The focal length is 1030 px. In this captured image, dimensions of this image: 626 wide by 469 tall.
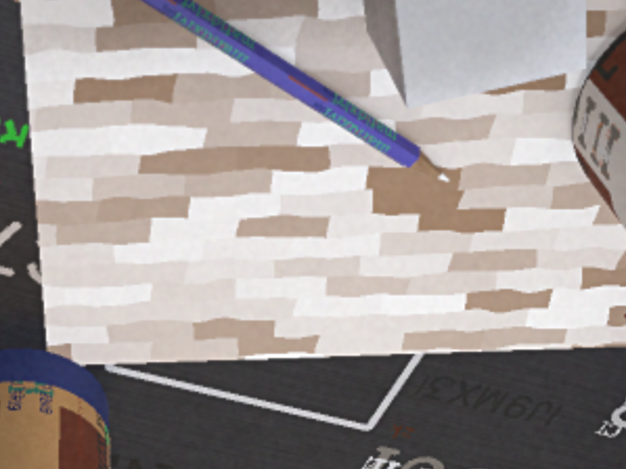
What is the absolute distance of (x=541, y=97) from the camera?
30.7 cm

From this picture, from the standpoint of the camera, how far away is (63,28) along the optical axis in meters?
0.264

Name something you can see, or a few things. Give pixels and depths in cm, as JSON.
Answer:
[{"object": "pencil", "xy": [252, 55], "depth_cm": 27.3}]

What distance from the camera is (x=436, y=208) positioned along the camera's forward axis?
0.325 m

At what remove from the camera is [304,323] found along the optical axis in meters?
0.344

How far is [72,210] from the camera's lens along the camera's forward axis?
0.986ft

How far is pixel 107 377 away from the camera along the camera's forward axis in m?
0.345
